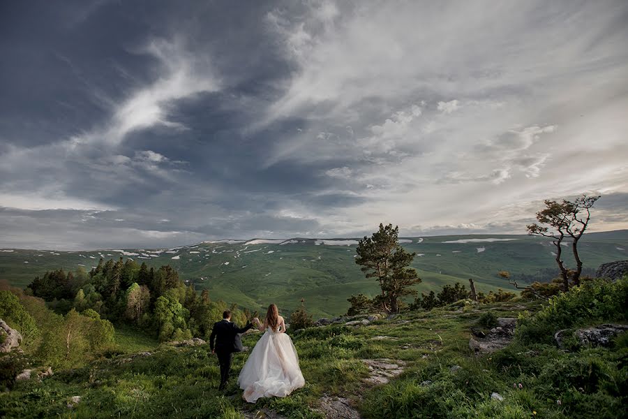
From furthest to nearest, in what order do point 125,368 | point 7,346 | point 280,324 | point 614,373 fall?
point 7,346, point 125,368, point 280,324, point 614,373

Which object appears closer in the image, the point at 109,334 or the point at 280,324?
the point at 280,324

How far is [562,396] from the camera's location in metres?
5.72

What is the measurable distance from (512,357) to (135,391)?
15610mm

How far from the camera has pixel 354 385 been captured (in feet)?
31.8

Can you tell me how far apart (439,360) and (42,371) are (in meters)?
27.1

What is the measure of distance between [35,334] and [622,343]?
76654 mm

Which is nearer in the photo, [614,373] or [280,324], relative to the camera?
[614,373]

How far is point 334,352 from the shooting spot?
14.3m

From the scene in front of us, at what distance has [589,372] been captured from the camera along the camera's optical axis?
19.6 feet

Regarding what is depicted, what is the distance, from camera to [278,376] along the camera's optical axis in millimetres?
9648

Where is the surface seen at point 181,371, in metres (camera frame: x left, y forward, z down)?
(7.76, 15.15, 9.47)

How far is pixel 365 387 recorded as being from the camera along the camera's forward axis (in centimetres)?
961

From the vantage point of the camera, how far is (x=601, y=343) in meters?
8.16

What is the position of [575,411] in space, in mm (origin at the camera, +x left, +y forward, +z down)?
(-5306, 5270, 4102)

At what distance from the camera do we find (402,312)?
3644 centimetres

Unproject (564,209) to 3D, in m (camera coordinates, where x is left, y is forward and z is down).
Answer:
(-30.66, 31.81, -0.04)

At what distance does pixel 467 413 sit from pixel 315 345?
40.1 feet

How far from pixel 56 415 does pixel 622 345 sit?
18.7 meters

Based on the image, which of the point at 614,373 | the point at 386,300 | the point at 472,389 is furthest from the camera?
the point at 386,300

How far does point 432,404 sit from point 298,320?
46949 mm

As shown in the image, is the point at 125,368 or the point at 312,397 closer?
the point at 312,397

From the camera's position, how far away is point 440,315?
1073 inches
